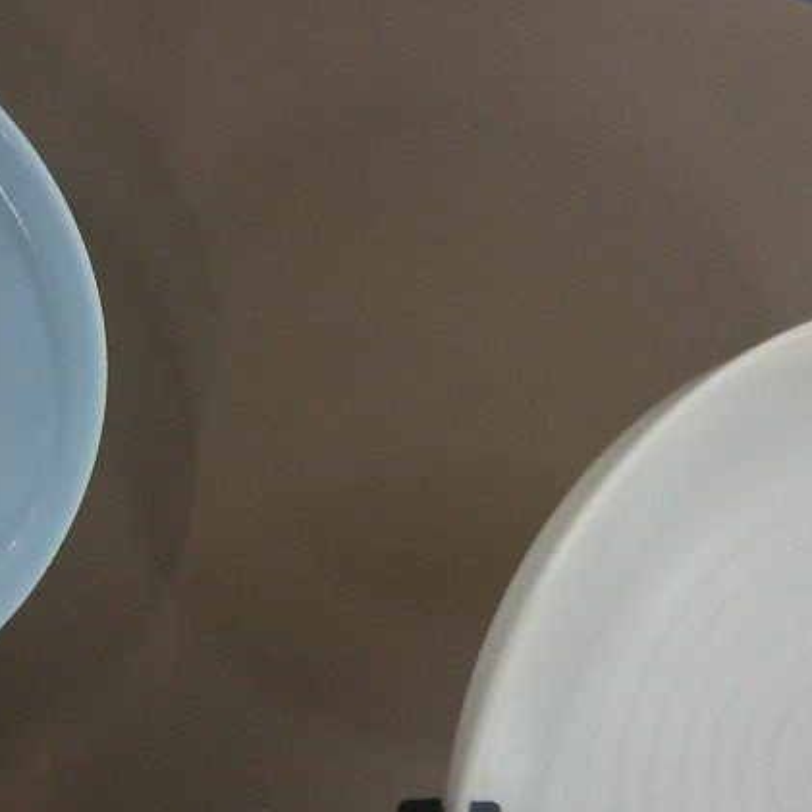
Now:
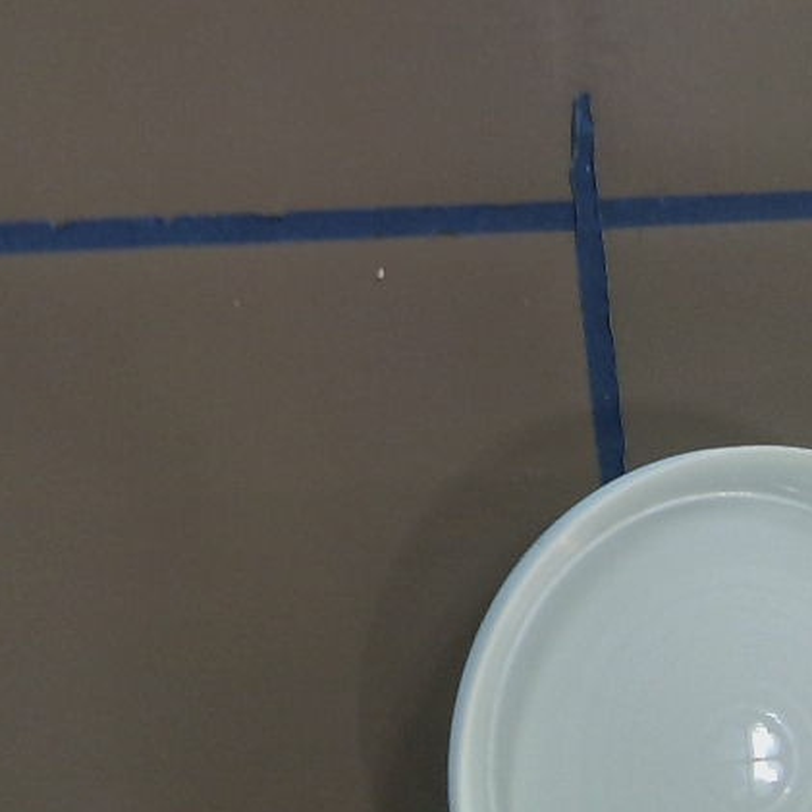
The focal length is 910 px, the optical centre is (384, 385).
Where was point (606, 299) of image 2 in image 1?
out of view
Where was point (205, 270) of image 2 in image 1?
out of view
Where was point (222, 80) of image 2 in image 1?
out of view
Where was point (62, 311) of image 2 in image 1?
out of view
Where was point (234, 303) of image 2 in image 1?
out of view
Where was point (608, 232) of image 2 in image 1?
out of view
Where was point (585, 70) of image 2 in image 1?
out of view
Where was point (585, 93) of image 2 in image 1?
out of view
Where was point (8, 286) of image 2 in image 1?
out of view
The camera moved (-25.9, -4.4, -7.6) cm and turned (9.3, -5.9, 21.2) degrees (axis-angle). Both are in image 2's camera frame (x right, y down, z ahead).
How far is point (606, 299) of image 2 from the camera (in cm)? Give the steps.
Same point in image 1: out of view, so can't triangulate
Depth ~ 31.5 cm
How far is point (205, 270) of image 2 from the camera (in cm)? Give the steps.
Same point in image 1: out of view, so can't triangulate
Depth ~ 30.4 cm
